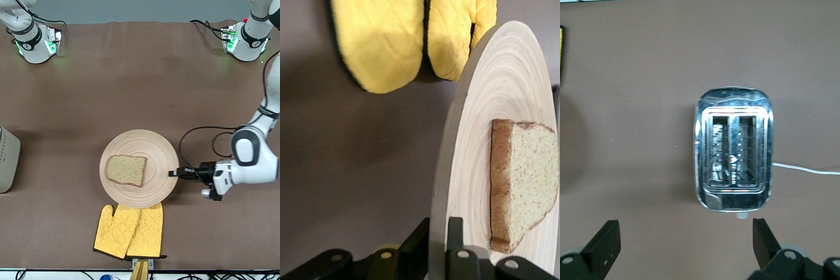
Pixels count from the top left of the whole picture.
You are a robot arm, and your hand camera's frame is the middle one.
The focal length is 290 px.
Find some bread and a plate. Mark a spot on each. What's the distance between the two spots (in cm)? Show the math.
Bread: pixel (526, 177), depth ≈ 27.0 cm
Plate: pixel (477, 125), depth ≈ 21.6 cm
Gap in the image plane ≈ 6.8 cm
Depth gap = 27.0 - 21.6 = 5.4 cm
Distance = sqrt(gap in the image plane^2 + depth gap^2) = sqrt(6.8^2 + 5.4^2) = 8.7 cm
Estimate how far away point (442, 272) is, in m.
0.128
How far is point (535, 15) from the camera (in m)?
0.586
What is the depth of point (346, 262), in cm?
10.8
